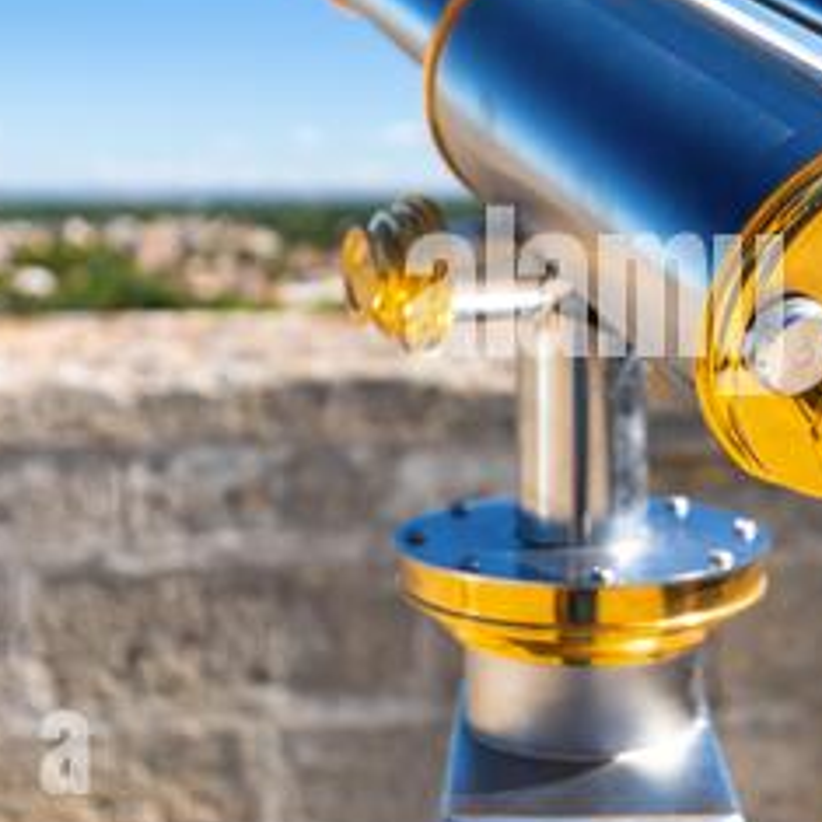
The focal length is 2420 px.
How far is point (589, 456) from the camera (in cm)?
152.0
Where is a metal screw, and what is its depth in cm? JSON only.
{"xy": [792, 344], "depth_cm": 114.6}
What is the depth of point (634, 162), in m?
1.285
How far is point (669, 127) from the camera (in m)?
1.273
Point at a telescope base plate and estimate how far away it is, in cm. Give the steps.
Location: (592, 788)
Endpoints: (445, 788), (736, 792)
Span in pixels = √((736 - 445)² + (792 - 788)²) = 291 px
Actual span ≈ 17.5 cm
Distance = focal length × actual span / span in pixels = 2420 × 17.5 / 291 = 145.5 cm
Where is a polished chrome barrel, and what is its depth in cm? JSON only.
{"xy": [715, 162], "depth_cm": 122.2}
